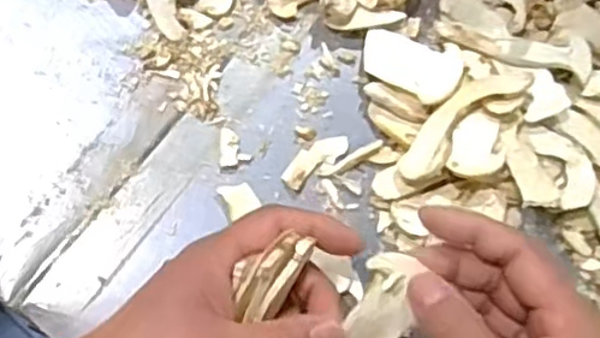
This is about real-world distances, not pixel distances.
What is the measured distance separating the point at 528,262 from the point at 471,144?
10.5 centimetres

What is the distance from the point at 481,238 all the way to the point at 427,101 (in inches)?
4.46

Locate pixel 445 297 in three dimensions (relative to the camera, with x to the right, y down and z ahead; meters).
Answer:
(0.062, 0.056, 0.338)

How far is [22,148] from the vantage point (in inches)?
16.47

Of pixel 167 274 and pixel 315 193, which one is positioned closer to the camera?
pixel 167 274

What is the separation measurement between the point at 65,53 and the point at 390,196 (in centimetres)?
21.8

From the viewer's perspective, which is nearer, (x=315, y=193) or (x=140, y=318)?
(x=140, y=318)

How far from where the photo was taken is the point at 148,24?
44.7cm

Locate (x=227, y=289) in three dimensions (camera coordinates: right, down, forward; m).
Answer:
(-0.036, 0.058, 0.356)

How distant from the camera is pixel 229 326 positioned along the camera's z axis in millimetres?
344

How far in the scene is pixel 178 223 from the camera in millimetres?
422

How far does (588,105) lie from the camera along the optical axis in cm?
46.7

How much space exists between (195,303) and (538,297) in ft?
0.495

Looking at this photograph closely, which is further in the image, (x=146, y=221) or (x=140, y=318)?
(x=146, y=221)

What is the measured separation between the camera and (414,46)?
455mm

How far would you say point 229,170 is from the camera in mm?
436

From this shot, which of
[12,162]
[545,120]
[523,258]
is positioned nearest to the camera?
[523,258]

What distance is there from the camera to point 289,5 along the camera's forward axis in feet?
1.523

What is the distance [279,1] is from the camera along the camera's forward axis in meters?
0.465

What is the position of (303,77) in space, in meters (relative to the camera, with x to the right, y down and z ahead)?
(0.001, -0.058, 0.459)

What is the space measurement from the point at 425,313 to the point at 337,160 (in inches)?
5.07

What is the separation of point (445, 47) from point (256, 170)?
0.455ft

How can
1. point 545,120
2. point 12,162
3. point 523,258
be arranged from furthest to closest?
point 545,120 → point 12,162 → point 523,258
